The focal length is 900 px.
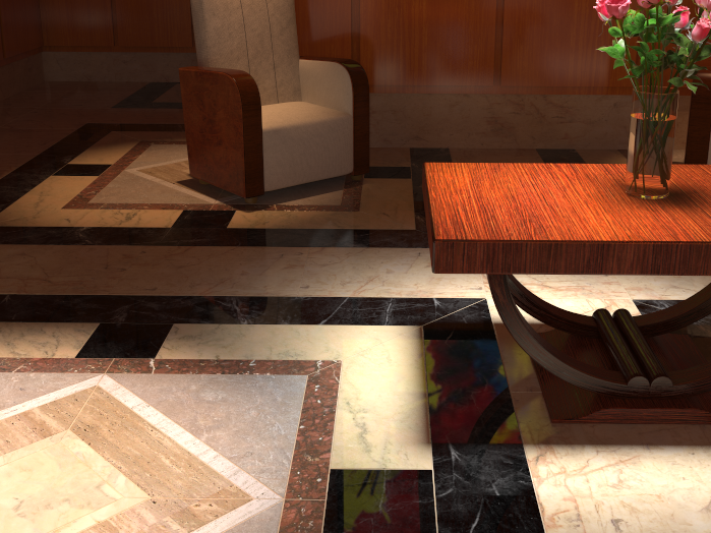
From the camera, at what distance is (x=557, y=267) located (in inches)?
82.7

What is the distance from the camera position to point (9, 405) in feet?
8.13

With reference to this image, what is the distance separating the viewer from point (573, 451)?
224cm

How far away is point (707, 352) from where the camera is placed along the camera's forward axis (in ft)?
8.94

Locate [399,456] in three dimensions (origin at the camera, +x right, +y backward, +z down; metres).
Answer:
(0.11, -2.23, 0.46)

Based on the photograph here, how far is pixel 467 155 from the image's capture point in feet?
16.5

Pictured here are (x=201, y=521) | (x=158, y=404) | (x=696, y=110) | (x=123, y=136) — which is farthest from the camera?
(x=123, y=136)

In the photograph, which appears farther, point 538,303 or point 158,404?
point 538,303

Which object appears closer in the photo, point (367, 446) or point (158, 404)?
point (367, 446)

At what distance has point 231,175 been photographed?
4135 mm

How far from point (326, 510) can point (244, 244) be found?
69.6 inches

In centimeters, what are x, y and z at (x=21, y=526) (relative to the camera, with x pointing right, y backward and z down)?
(-71, -200, 55)

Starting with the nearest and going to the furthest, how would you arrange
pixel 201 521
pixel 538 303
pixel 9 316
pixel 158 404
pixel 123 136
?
pixel 201 521
pixel 158 404
pixel 538 303
pixel 9 316
pixel 123 136

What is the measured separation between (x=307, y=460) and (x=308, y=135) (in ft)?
7.42

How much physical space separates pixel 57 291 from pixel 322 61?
6.14ft

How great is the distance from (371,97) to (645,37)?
294 centimetres

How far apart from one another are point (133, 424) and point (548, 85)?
11.1ft

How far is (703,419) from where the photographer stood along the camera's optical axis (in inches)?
92.1

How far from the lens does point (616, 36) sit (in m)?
2.25

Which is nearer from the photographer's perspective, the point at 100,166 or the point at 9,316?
the point at 9,316

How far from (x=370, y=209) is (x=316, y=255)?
0.64 meters

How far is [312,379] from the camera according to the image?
259 centimetres

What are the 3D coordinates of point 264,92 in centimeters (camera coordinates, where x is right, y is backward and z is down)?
(-45, -445, -87)
